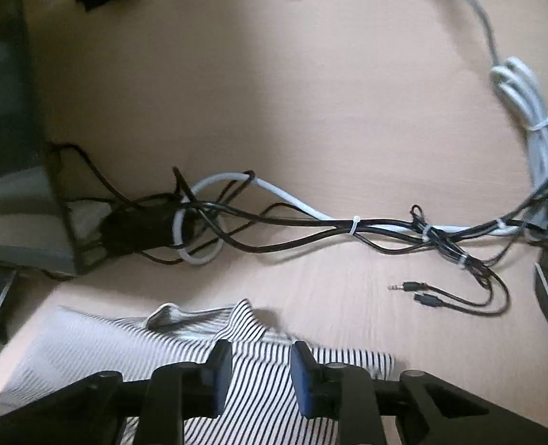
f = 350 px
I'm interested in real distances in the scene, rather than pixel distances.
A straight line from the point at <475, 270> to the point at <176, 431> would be 313 millimetres long.
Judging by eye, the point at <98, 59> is 325 millimetres from the camera.
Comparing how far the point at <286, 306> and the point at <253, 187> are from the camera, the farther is the point at <253, 187>.
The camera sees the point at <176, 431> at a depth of 58 millimetres.
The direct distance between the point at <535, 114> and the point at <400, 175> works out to 153 millimetres.
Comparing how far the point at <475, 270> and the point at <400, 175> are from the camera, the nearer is the point at <475, 270>.
